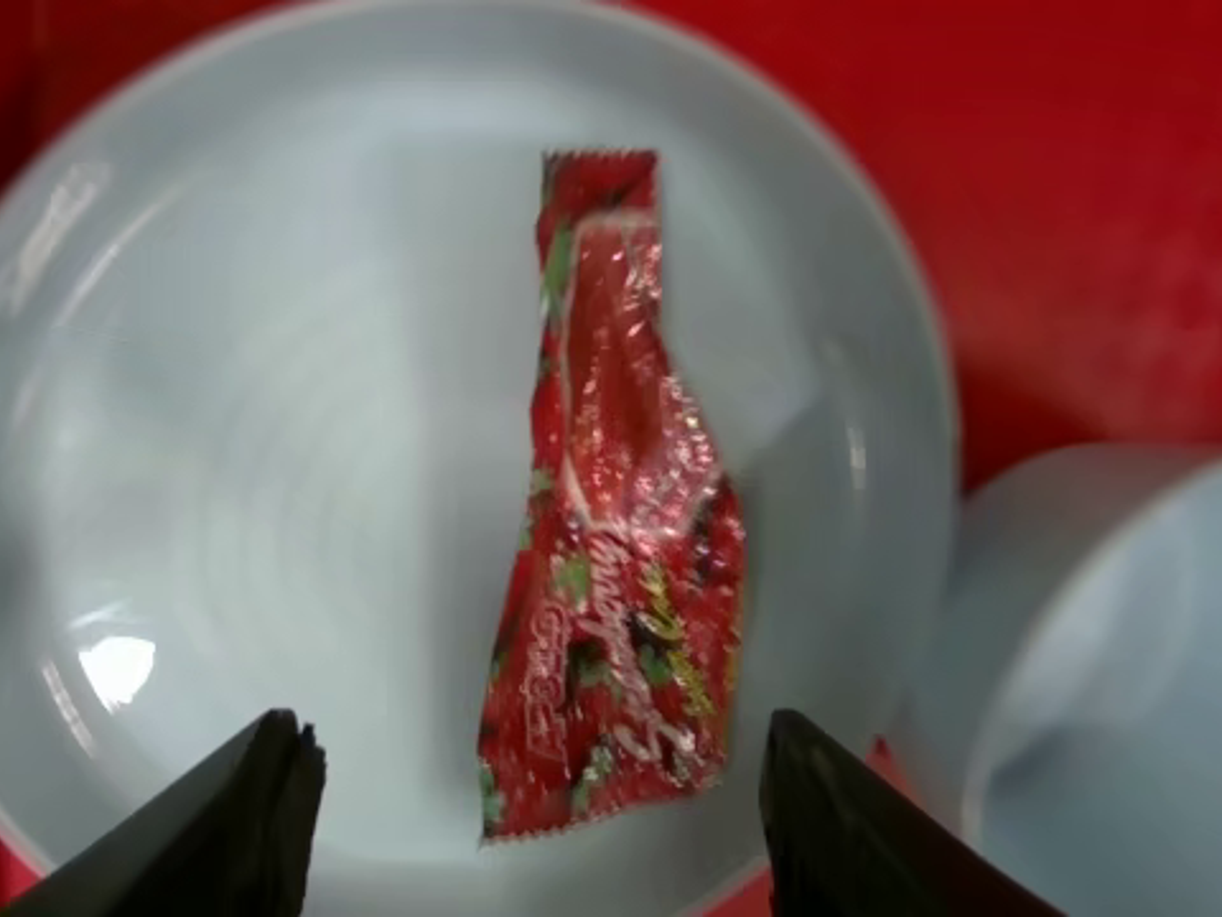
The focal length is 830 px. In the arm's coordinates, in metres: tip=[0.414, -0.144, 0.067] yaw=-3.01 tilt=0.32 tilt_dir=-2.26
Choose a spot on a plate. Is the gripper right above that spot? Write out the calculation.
Plate: pixel (210, 459)
Spot straight below the gripper: (449, 545)
Gap right in the image ≈ -0.044 m
Gap up in the image ≈ 0.020 m
Image right, in the arm's axes = (cos(yaw), sin(yaw)) = (cos(-3.01), sin(-3.01)) = (-0.991, -0.131)
Image up, in the arm's axes = (-sin(yaw), cos(yaw)) = (0.131, -0.991)
Move = gap right × image right + gap up × image up = -0.044 × (-0.991, -0.131) + 0.020 × (0.131, -0.991) = (0.046, -0.014) m
Goal = tip + move = (0.414, -0.144) + (0.046, -0.014) = (0.460, -0.158) m
Distance to move = √(0.046² + (-0.014)²) = 0.048 m
Lined up (within 0.02 m)? 0.048 ≥ 0.02, so no
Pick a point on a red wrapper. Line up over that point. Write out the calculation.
Red wrapper: pixel (617, 645)
Spot straight below the gripper: (449, 545)
Gap right in the image ≈ 0.028 m
Gap up in the image ≈ -0.015 m
Image right, in the arm's axes = (cos(yaw), sin(yaw)) = (cos(-3.01), sin(-3.01)) = (-0.991, -0.131)
Image up, in the arm's axes = (-sin(yaw), cos(yaw)) = (0.131, -0.991)
Move = gap right × image right + gap up × image up = 0.028 × (-0.991, -0.131) + (-0.015) × (0.131, -0.991) = (-0.030, 0.011) m
Goal = tip + move = (0.414, -0.144) + (-0.030, 0.011) = (0.384, -0.133) m
Distance to move = √((-0.030)² + 0.011²) = 0.032 m
Already lined up (within 0.02 m)? 0.032 ≥ 0.02, so no
